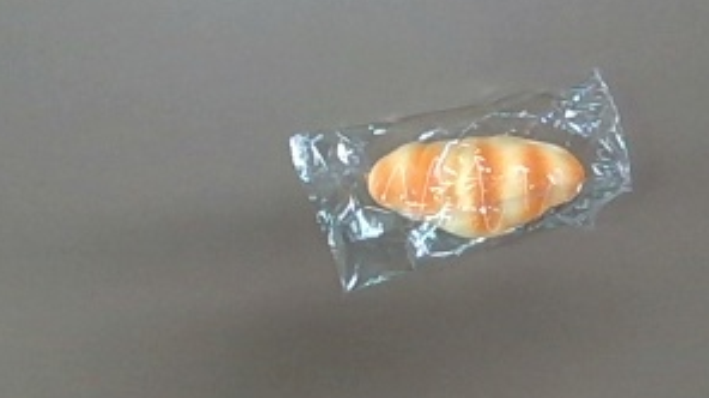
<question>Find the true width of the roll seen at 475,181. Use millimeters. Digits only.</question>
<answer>63</answer>
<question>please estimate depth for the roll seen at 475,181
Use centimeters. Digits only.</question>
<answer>55.8</answer>
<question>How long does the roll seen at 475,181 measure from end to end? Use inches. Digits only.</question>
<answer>5.2</answer>
